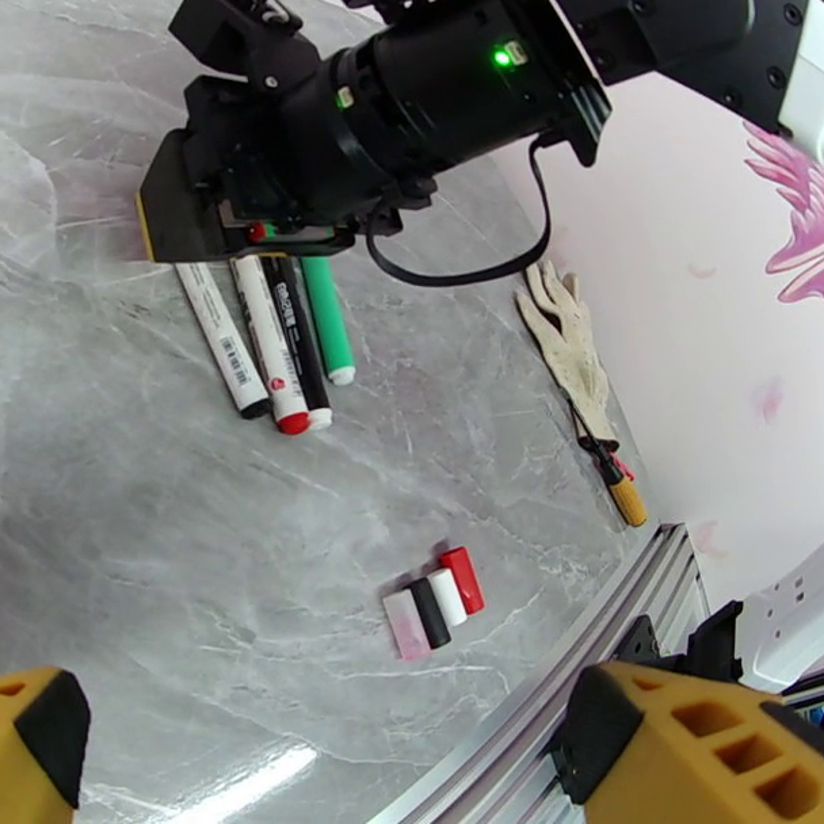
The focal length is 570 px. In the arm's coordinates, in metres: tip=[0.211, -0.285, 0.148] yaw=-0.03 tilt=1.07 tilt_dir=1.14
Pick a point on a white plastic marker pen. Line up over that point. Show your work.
White plastic marker pen: at (269, 339)
Where the gripper would land: (120, 684)
Error right in the picture: about 0.050 m
Error up in the picture: about 0.169 m
Picture right, in the arm's axes = (cos(yaw), sin(yaw)) = (cos(-0.03), sin(-0.03)) = (1.000, -0.030)
Picture up, in the arm's axes = (-sin(yaw), cos(yaw)) = (0.030, 1.000)
Move = error right * picture right + error up * picture up = 0.050 * (1.000, -0.030) + 0.169 * (0.030, 1.000) = (0.055, 0.168) m
New position = tip + move = (0.211, -0.285) + (0.055, 0.168) = (0.266, -0.117) m
Distance to move = sqrt(0.055^2 + 0.168^2) = 0.177 m
Lined up to begin with (within 0.02 m)? 0.177 >= 0.02, so no
